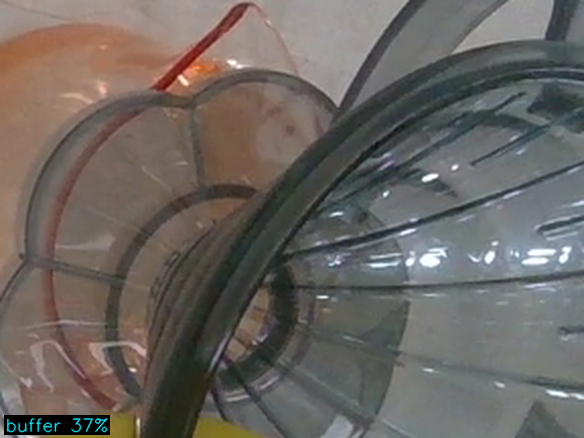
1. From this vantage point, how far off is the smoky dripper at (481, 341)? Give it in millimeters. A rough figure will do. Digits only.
148
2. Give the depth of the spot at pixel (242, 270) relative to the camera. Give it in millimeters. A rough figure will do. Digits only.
80
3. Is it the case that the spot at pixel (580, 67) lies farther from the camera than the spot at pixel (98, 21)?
No.
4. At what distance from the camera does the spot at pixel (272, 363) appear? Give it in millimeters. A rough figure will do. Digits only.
155
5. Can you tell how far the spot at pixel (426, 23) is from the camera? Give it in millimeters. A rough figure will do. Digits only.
136
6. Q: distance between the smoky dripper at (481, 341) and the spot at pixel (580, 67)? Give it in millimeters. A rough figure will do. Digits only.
61
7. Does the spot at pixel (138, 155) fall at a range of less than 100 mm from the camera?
No.
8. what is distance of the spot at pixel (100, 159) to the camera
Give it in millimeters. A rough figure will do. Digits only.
148
